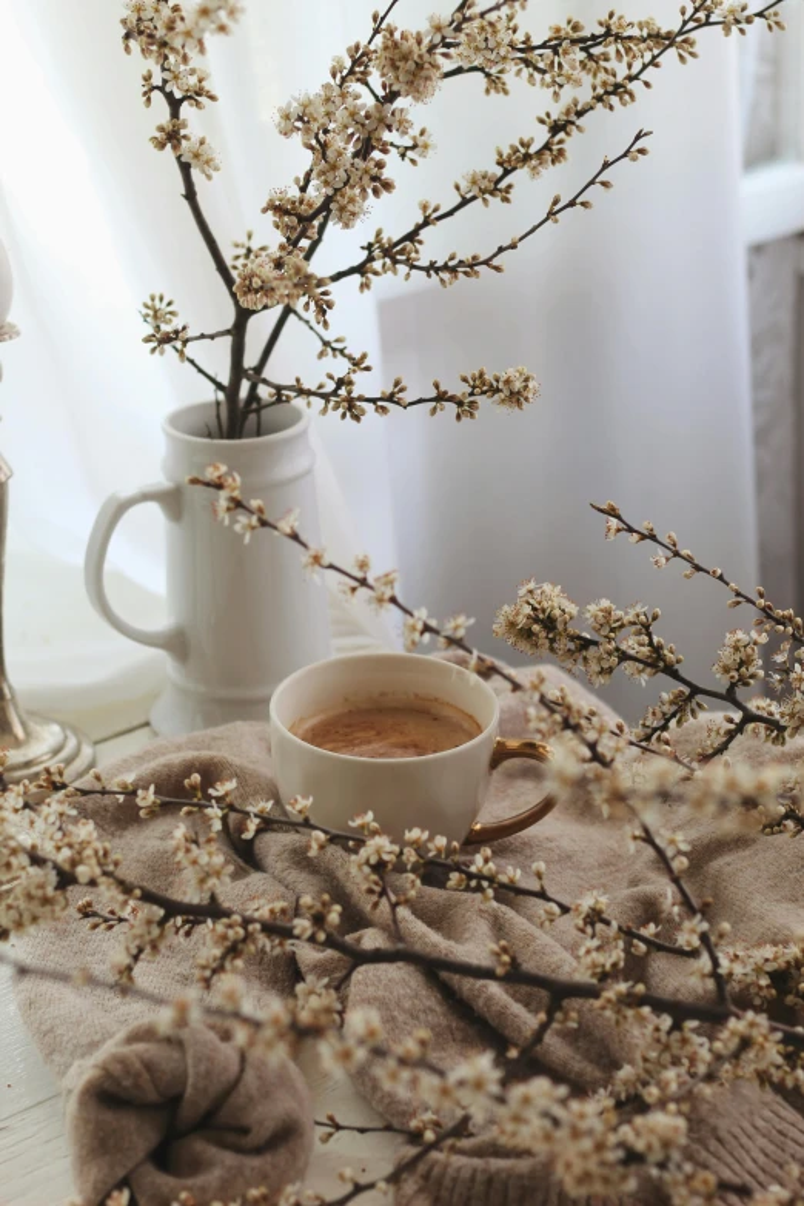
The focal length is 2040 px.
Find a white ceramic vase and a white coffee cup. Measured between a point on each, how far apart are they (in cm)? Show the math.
White ceramic vase: pixel (224, 573), depth ≈ 105.3 cm
White coffee cup: pixel (398, 780), depth ≈ 89.7 cm
Gap across the image ≈ 13.0 cm
Depth gap = 105.3 − 89.7 = 15.6 cm
Straight-line distance = √(gap across the image² + depth gap²) = √(13.0² + 15.6²) = 20.3 cm
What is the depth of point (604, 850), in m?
0.978
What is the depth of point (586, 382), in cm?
137.2
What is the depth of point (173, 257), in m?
1.183
